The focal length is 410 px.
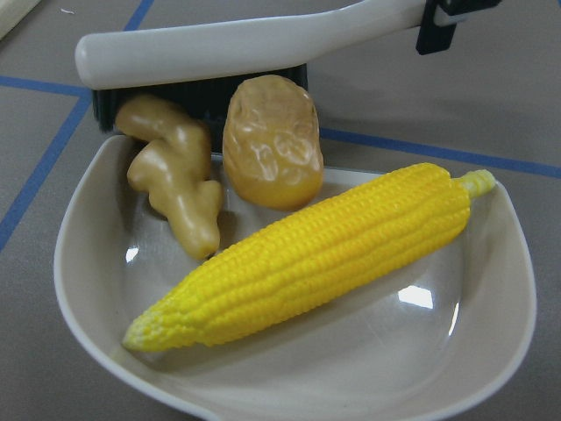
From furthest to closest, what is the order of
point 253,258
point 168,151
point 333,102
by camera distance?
1. point 333,102
2. point 168,151
3. point 253,258

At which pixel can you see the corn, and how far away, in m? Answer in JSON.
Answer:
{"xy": [316, 260], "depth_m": 0.187}

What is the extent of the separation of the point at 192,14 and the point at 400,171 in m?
0.25

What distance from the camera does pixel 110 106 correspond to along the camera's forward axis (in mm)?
226

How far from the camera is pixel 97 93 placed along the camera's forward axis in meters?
0.22

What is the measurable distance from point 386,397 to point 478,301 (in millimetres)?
73

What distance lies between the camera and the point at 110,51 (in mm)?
189

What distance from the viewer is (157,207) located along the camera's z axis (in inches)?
8.78

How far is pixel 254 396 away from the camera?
195 mm

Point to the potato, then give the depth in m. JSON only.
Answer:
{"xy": [272, 139], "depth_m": 0.202}

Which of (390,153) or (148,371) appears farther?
(390,153)

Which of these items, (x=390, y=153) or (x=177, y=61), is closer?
(x=177, y=61)

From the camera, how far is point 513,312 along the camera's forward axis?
7.54 inches

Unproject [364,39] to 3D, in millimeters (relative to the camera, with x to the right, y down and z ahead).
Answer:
(46, -96, 227)

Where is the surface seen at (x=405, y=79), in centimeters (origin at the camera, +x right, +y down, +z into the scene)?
(10.0, -10.8, 32.9)

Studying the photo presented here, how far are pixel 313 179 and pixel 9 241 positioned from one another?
177mm

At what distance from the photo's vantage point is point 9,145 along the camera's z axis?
270 mm

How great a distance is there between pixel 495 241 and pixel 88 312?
8.33 inches

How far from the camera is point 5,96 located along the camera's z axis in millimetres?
293

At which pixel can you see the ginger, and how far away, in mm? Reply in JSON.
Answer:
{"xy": [175, 175], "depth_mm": 218}
